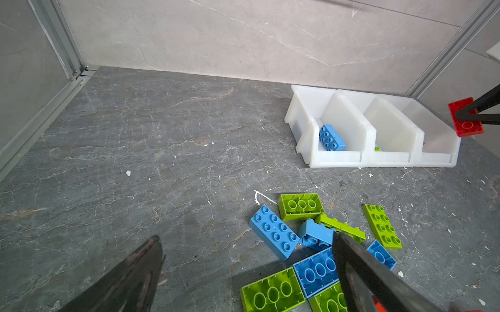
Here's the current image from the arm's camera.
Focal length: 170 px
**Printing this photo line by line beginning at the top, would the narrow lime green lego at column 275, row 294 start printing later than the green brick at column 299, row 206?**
yes

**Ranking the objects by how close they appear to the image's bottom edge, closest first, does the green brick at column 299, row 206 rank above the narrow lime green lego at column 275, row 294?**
no

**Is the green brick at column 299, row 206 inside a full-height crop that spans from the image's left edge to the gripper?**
no

